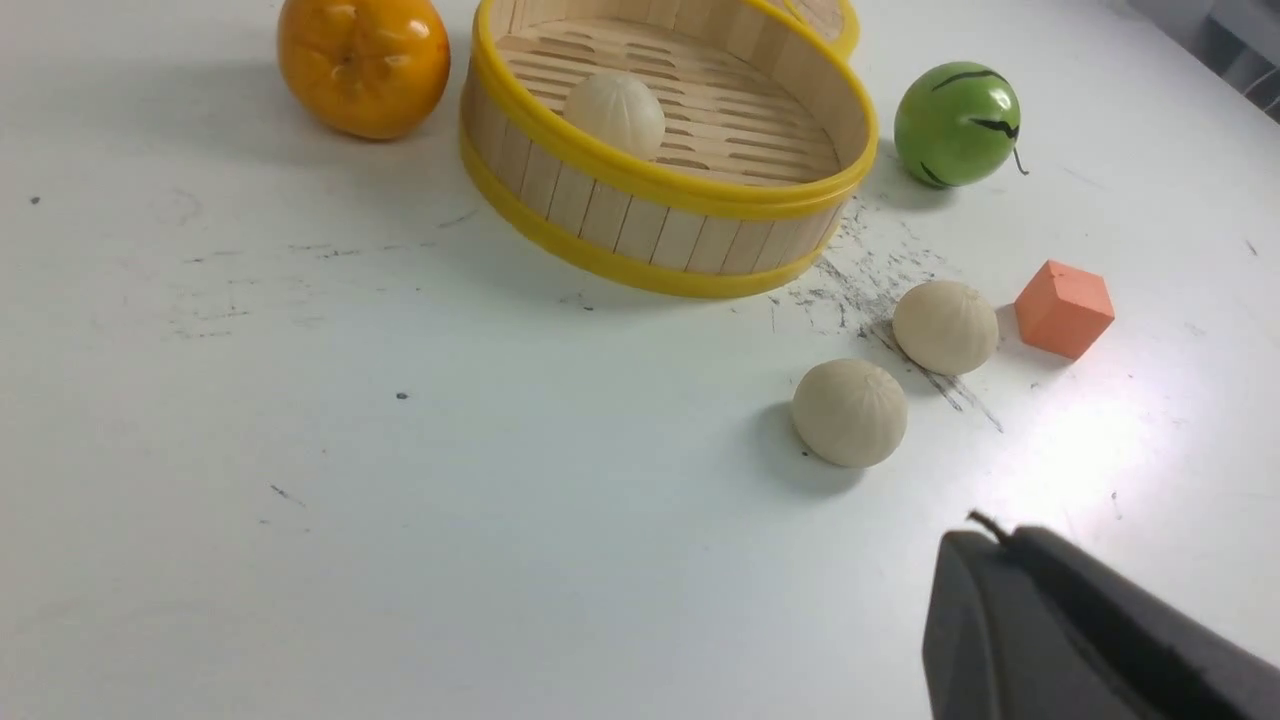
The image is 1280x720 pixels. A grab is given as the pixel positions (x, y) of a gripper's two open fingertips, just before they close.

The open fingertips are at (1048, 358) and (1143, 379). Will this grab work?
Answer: No

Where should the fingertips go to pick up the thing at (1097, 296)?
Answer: [[988, 308], [1118, 347]]

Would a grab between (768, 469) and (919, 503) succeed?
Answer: No

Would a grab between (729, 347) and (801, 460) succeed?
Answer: No

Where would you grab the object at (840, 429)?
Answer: [[773, 381], [907, 471]]

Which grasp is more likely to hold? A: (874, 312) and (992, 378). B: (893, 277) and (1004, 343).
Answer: A

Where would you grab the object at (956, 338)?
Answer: [[878, 291], [998, 390]]

